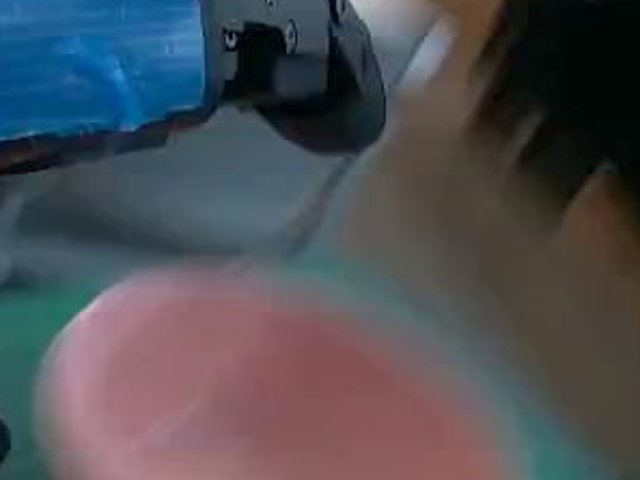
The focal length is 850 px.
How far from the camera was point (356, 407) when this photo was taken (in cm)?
42.8

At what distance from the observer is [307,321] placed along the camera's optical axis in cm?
43.9

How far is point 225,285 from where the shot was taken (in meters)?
0.425

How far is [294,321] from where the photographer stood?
43.8 cm

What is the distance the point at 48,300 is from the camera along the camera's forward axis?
1.593 ft

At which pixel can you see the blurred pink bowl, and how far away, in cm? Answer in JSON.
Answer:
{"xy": [283, 470], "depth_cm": 41.3}

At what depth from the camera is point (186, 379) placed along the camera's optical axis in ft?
1.343

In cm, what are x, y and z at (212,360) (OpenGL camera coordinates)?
(-5.5, -6.0, -42.1)

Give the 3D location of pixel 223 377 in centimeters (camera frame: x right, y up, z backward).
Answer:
(-4.9, -6.9, -42.3)

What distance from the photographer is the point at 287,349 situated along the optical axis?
0.437 metres

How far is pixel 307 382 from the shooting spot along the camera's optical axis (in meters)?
0.436
